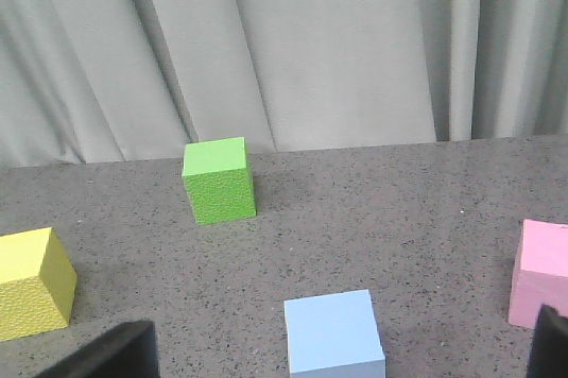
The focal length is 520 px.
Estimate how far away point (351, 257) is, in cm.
47.8
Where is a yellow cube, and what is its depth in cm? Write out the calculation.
Location: (36, 270)
Opposite edges: (38, 229), (38, 332)
Size in the image = 332 - 229 = 103 px
Physical size ~ 8.4 cm
Distance from the camera = focal length * physical size / size in the image = 520 * 8.4 / 103 = 42.4 cm
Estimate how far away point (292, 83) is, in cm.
59.5
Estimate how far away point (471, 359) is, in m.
0.38
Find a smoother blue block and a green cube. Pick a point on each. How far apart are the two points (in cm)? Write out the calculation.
Smoother blue block: at (336, 356), depth ~ 32.0 cm
Green cube: at (216, 174), depth ~ 49.5 cm
Offset across the image ~ 17.4 cm
Depth offset = 49.5 - 32.0 = 17.5 cm
Straight-line distance = sqrt(offset across the image**2 + depth offset**2) = sqrt(17.4**2 + 17.5**2) = 24.7 cm
